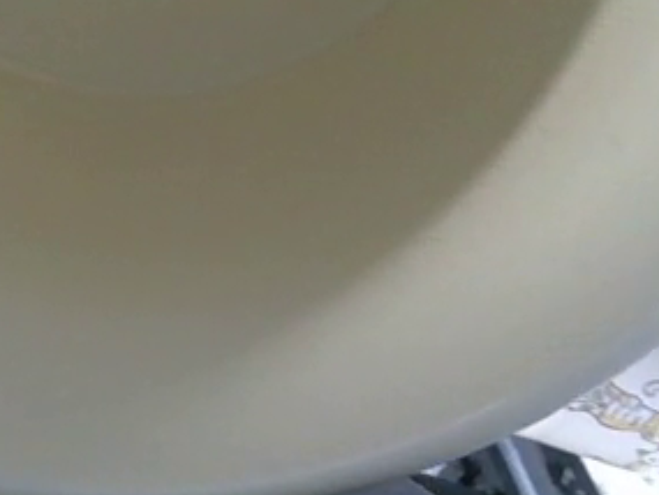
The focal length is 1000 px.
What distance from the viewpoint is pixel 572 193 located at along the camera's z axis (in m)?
0.09

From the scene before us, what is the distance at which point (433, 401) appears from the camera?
83mm

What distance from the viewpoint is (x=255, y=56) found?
111 mm

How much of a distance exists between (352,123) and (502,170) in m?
0.02

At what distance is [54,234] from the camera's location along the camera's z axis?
0.09 meters

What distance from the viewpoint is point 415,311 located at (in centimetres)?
8.8

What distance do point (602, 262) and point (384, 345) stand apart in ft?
0.06

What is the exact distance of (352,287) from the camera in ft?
0.30

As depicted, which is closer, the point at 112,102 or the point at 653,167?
the point at 653,167

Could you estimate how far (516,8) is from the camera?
10.3cm

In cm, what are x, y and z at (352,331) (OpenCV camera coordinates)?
(0.2, 0.7, 8.8)

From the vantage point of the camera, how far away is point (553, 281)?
0.282 ft

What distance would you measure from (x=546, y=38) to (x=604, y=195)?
0.064 feet

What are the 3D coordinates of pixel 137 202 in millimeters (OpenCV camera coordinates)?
(-19, -4, 98)

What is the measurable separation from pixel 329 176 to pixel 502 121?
17mm

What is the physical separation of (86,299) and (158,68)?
3.3 cm

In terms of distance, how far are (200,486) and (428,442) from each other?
0.061 ft

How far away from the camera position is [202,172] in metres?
0.10

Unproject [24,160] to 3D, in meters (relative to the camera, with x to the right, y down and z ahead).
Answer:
(-0.031, -0.009, 0.097)
